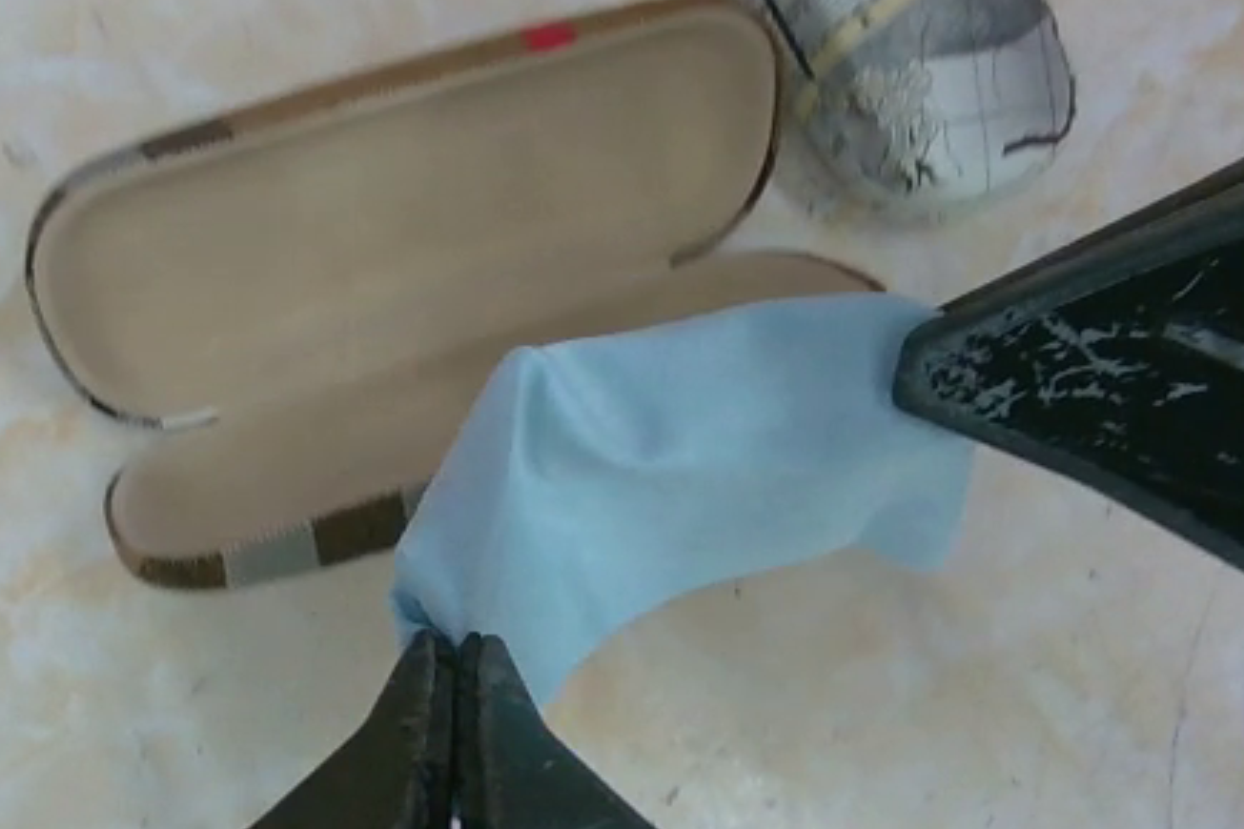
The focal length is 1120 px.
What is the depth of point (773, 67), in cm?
23.1
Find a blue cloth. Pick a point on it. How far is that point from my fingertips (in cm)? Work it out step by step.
Where the fingertips would meet: at (462, 666), depth ~ 14.9 cm
Blue cloth: at (622, 475), depth ~ 15.3 cm
Forward = object depth - fingertip depth = 15.3 - 14.9 = 0.4 cm
Right of the fingertips ~ 2.2 cm
Down from the fingertips ~ -2.5 cm
Total distance = sqrt(forward**2 + right**2 + down**2) = sqrt(0.4**2 + 2.2**2 + (-2.5)**2) = 3.4 cm
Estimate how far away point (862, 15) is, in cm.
24.0
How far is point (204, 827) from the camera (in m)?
0.232
